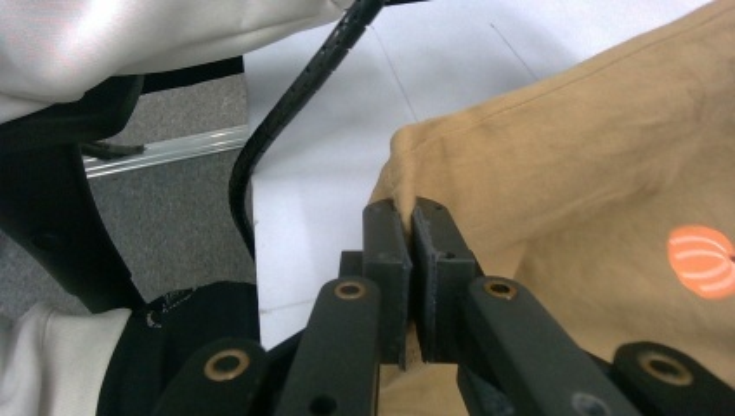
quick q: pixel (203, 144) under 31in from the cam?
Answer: No.
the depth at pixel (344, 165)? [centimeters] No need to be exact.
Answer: Around 22cm.
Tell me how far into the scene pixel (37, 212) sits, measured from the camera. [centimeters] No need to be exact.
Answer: Estimated at 27cm.
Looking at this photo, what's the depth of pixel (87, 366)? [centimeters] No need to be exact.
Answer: Its depth is about 24cm.
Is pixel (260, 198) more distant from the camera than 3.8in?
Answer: Yes.
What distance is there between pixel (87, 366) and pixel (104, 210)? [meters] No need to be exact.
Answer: My estimate is 0.93m.
